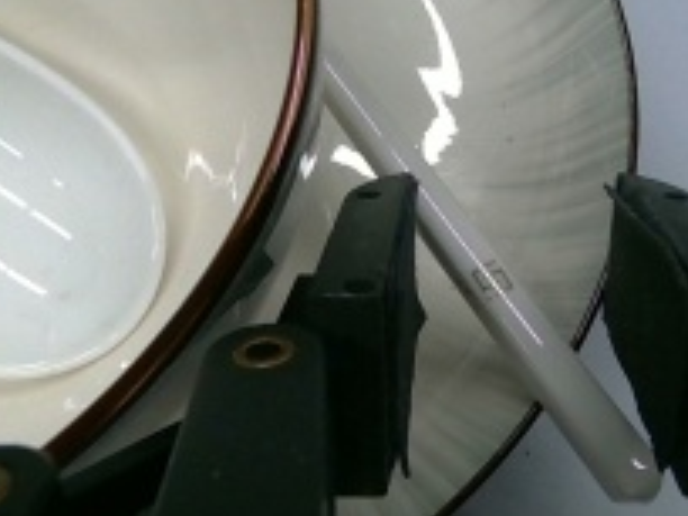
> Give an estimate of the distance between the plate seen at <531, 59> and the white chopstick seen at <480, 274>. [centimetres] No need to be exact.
distance from the plate seen at <531, 59> to the white chopstick seen at <480, 274> is roughly 6 centimetres
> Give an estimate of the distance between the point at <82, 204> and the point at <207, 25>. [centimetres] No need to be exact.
distance from the point at <82, 204> to the point at <207, 25> is roughly 3 centimetres
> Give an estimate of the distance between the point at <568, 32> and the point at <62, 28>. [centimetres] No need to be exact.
distance from the point at <568, 32> to the point at <62, 28> is roughly 9 centimetres
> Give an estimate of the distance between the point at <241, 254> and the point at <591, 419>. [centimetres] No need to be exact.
distance from the point at <241, 254> to the point at <591, 419> is roughly 5 centimetres
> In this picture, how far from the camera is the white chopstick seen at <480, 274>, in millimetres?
In this image, the depth of the white chopstick seen at <480, 274> is roughly 96 millimetres.
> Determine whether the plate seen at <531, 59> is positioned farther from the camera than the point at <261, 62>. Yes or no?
yes
